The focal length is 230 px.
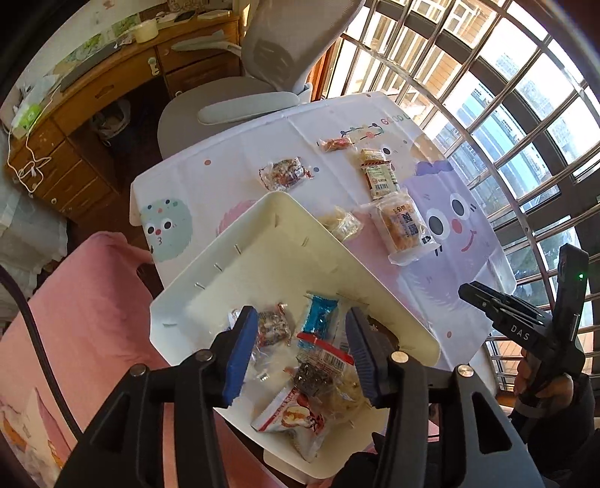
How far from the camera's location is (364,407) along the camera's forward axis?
0.928ft

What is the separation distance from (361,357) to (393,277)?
0.303m

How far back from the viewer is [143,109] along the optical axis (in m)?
0.890

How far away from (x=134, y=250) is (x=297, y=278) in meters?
0.550

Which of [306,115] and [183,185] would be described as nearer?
[183,185]

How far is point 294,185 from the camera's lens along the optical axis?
38.5cm

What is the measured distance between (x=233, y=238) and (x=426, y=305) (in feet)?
1.098

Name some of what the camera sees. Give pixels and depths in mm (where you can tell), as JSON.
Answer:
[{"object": "brown candy packet", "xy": [271, 327], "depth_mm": 292}, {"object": "grey office chair", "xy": [270, 56], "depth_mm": 548}, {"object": "blue packet", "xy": [321, 315], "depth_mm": 314}, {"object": "wooden desk", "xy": [93, 94]}, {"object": "white bin", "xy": [262, 243], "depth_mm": 350}, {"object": "red-and-white snack packet", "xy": [296, 413], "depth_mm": 244}]

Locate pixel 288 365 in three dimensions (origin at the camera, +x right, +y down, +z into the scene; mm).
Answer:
(-14, 160, 307)

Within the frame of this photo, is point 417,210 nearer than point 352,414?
No

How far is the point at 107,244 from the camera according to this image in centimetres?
46.0

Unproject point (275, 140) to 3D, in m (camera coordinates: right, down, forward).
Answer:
(-0.044, -0.219, 0.407)

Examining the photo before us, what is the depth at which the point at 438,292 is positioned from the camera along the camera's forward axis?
1.202 ft

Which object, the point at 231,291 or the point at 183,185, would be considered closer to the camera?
the point at 231,291

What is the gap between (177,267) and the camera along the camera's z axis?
1.073 ft

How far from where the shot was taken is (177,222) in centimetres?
34.5

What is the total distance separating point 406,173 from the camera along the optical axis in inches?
16.76

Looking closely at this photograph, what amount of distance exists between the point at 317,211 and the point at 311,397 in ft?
0.933
